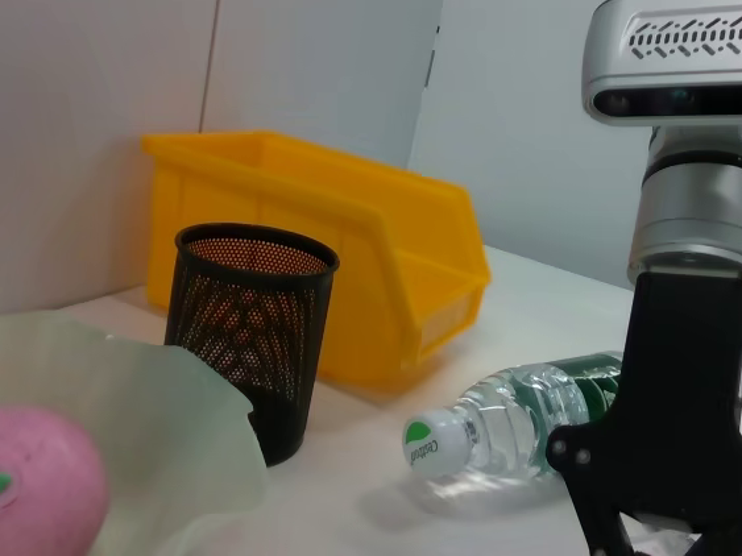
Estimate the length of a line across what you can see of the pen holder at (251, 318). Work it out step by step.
Actual size ≈ 7.6 cm
Edge pixels: (166, 326), (319, 356)
Size in the image = √((319 - 166)² + (356 - 326)²) = 156 px
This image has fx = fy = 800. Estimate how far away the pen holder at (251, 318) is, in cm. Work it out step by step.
Distance = focal length × actual size / size in the image = 800 × 7.6 / 156 = 39.0 cm
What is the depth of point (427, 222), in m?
0.59
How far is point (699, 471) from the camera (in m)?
0.26
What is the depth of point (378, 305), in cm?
48.1
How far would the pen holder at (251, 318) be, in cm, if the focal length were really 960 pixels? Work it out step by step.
Distance = focal length × actual size / size in the image = 960 × 7.6 / 156 = 46.8 cm
